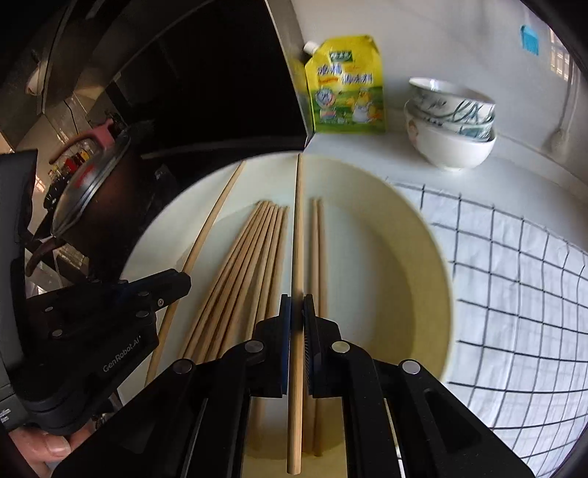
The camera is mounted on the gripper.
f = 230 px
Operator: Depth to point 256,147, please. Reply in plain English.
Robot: Seen from the camera, point 256,147 lies at a depth of 37.8 cm.
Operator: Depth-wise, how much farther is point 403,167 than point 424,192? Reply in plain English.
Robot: Point 403,167 sits deeper in the scene than point 424,192, by 5.4 cm.
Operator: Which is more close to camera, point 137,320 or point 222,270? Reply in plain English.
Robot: Looking at point 137,320 and point 222,270, the camera sits closer to point 137,320.
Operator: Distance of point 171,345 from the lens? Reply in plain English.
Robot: The range from the camera to point 171,345 is 19.0 cm.
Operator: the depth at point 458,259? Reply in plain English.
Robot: Along the camera's viewing axis, point 458,259 is 18.8 cm out.
